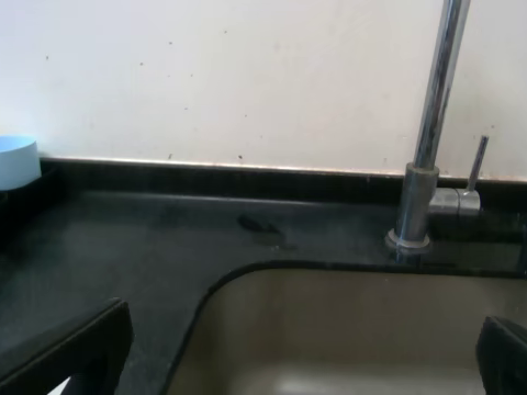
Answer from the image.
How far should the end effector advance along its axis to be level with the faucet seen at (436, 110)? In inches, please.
Roughly 12.0 in ahead of the tips.

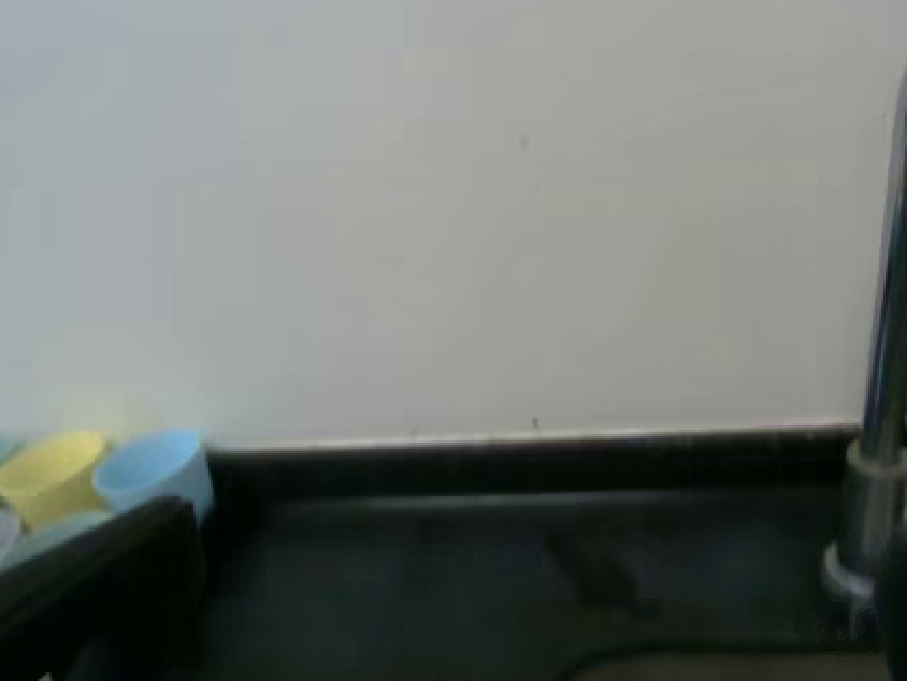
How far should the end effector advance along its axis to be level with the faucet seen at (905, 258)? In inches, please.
Roughly 10.5 in ahead of the tips.

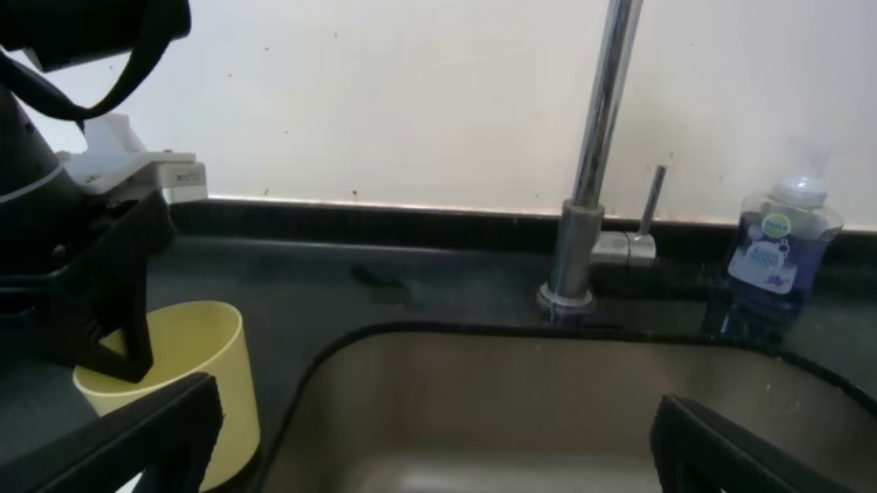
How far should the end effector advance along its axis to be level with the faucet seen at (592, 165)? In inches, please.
Roughly 11.9 in ahead of the tips.

